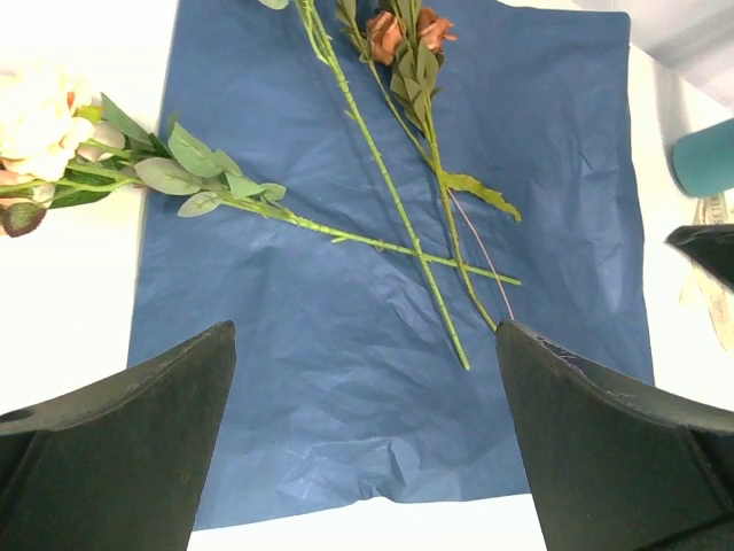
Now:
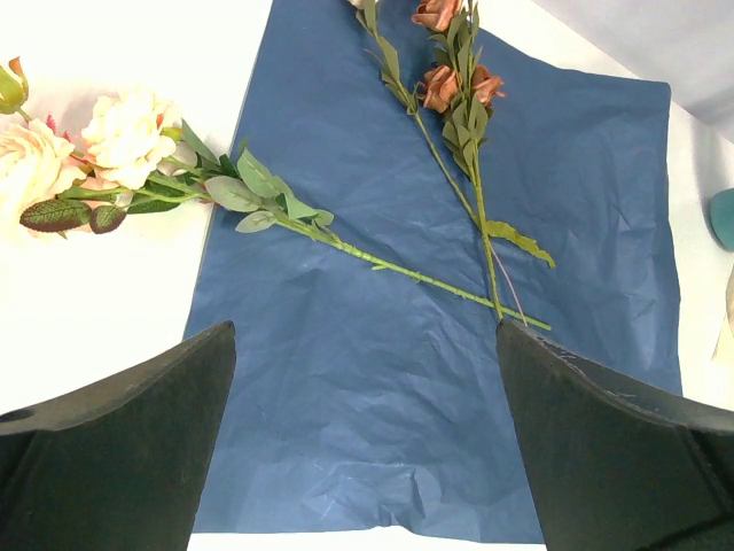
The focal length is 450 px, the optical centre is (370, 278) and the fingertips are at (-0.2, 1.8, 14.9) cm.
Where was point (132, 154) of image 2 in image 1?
[43, 141]
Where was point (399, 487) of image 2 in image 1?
[377, 460]
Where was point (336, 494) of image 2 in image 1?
[313, 476]
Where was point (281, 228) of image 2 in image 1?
[228, 208]
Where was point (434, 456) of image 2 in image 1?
[409, 425]
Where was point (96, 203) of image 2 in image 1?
[10, 201]
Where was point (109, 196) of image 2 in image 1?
[25, 191]
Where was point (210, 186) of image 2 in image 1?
[141, 170]
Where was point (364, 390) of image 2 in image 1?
[331, 369]
